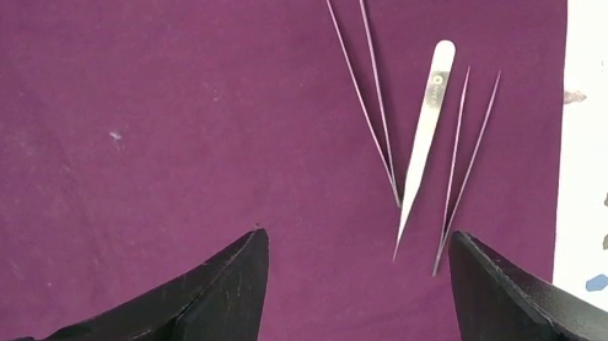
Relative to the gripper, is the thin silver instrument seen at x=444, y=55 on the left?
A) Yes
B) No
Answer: B)
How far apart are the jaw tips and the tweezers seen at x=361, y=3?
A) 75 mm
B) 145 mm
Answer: B)
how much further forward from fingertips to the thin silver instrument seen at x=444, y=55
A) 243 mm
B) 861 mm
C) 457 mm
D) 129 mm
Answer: D)
